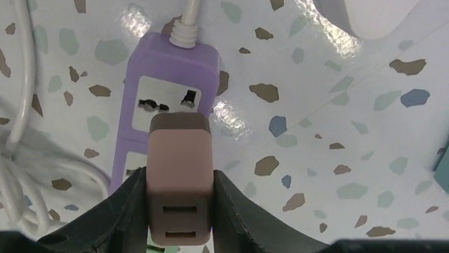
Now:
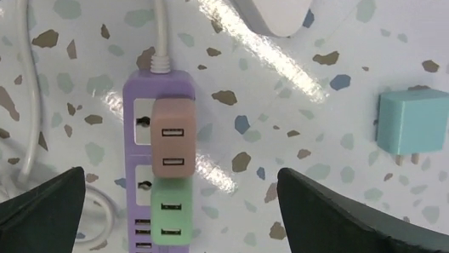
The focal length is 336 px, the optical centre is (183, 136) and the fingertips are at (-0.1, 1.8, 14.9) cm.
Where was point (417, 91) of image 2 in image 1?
out of view
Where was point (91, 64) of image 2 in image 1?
[104, 23]
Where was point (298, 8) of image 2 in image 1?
[400, 3]
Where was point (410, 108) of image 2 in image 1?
out of view
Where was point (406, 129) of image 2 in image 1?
out of view
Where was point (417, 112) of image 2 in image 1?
out of view
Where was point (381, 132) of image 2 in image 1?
[442, 164]
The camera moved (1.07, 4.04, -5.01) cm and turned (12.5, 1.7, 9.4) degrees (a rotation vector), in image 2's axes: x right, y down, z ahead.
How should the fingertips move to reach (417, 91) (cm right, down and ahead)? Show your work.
Same point in image 1: out of view, so can't triangulate
Estimated depth ≈ 25.0 cm
Right of the camera ≈ 17.6 cm
Down from the camera ≈ -3.4 cm
From the fingertips = (right, down, depth) - fingertips = (17.6, -3.4, 25.0) - (-0.1, 1.8, 14.9) = (17.7, -5.2, 10.1) cm
Between the fingers? no
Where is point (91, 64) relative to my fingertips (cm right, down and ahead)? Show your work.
Same point in image 1: (104, 23)
Lens distortion: small
Corrected for the turn = (104, 23) rotated by (-12.5, -1.7, -9.4) degrees = (86, 114)
Shift in y = 114 - 64 = 50 px
Pixels from centre = 114 - 136 = -22 px
Depth = (focal length × move down - pixels from centre × move ahead) / shift = (336 × 4.04 - (-22) × (-5.01)) / 50 = (1357.44 - 110.22) / 50 = 1247.22 / 50 = 24.9 cm
Right of the camera = (x - centre x) × depth / focal length = (91 - 183) × 24.9 / 336 = -6.8 cm
Down from the camera = (y - centre y) × depth / focal length = (64 - 136) × 24.9 / 336 = -5.3 cm
From the fingertips = (right, down, depth) - fingertips = (-6.8, -5.3, 24.9) - (-0.1, 1.8, 14.9) = (-6.7, -7.1, 10.0) cm
Between the fingers? no
